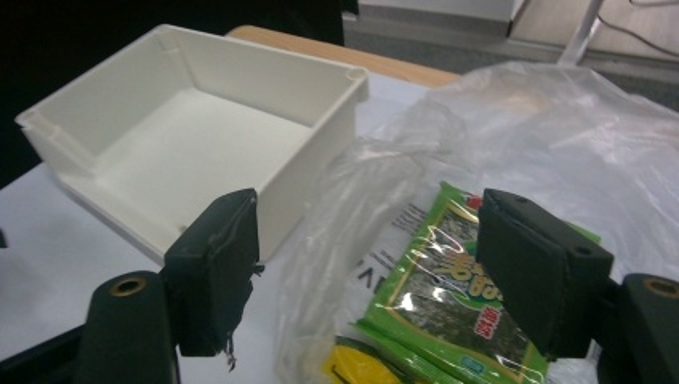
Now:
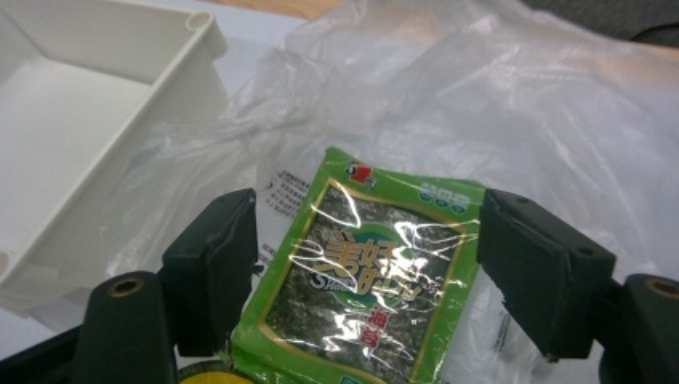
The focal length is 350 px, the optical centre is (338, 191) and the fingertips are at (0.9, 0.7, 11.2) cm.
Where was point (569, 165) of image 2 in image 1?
[659, 211]
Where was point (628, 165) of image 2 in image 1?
out of view
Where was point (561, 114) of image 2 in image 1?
[651, 173]
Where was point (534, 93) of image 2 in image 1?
[632, 152]
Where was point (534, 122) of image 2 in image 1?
[629, 176]
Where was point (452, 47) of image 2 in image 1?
[555, 115]
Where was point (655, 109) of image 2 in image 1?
out of view
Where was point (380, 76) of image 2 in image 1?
[487, 131]
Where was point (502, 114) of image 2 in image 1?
[584, 174]
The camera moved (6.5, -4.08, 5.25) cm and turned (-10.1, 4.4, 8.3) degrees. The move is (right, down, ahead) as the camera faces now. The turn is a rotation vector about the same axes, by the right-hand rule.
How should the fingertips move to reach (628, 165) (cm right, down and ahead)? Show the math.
Same point in image 1: out of view, so can't triangulate
Depth by eye ≈ 17.7 cm
Right of the camera = (x − centre x) × depth / focal length = (628 − 338) × 17.7 / 350 = 14.7 cm
Down from the camera = (y − centre y) × depth / focal length = (165 − 191) × 17.7 / 350 = -1.3 cm
Offset = (right, down, depth) − fingertips = (14.7, -1.3, 17.7) − (0.9, 0.7, 11.2) = (13.8, -2.0, 6.5) cm
Between the fingers? no
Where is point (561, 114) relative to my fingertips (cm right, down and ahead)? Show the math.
Same point in image 1: (651, 173)
Lens distortion: small
Corrected for the turn = (651, 173) rotated by (10.1, -4.4, -8.3) degrees = (606, 71)
Disparity in x = 606 − 561 = 45 px
Pixels from centre = 606 − 338 = 268 px
Depth = (focal length × move right − pixels from centre × move ahead) / disparity = (350 × 6.5 − 268 × 5.25) / 45 = (2275 − 1407) / 45 = 868 / 45 = 19.3 cm
Right of the camera = (x − centre x) × depth / focal length = (561 − 338) × 19.3 / 350 = 12.3 cm
Down from the camera = (y − centre y) × depth / focal length = (114 − 191) × 19.3 / 350 = -4.2 cm
Offset = (right, down, depth) − fingertips = (12.3, -4.2, 19.3) − (0.9, 0.7, 11.2) = (11.4, -4.9, 8.1) cm
Between the fingers? no
